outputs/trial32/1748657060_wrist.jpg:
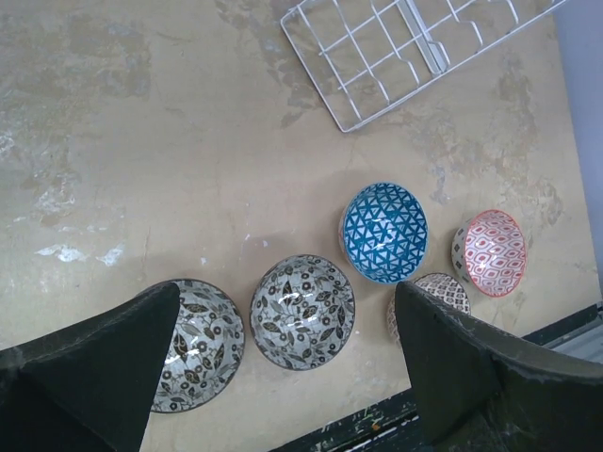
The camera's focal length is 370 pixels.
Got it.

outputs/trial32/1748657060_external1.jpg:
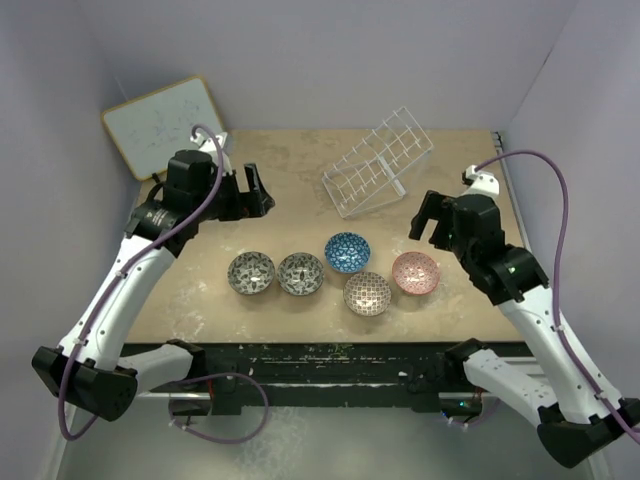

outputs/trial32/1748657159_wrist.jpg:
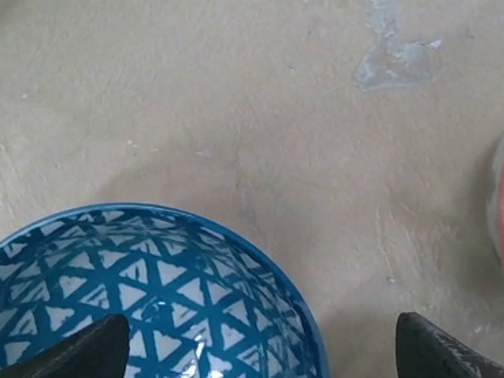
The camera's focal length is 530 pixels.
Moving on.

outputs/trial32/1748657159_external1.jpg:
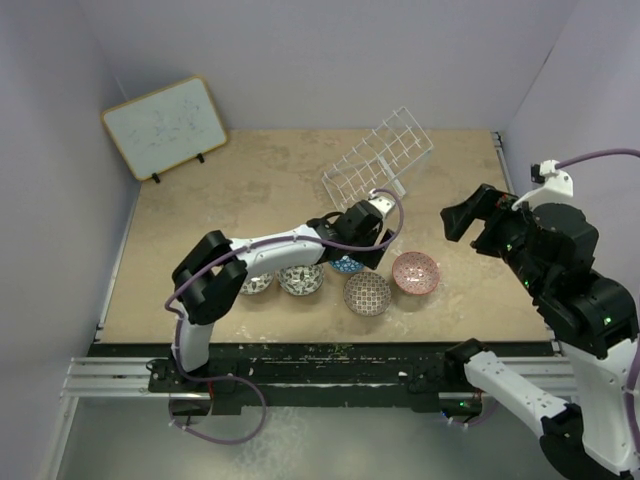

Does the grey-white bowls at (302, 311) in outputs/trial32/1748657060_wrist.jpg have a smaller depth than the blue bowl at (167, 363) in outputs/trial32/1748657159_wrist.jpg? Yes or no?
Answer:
No.
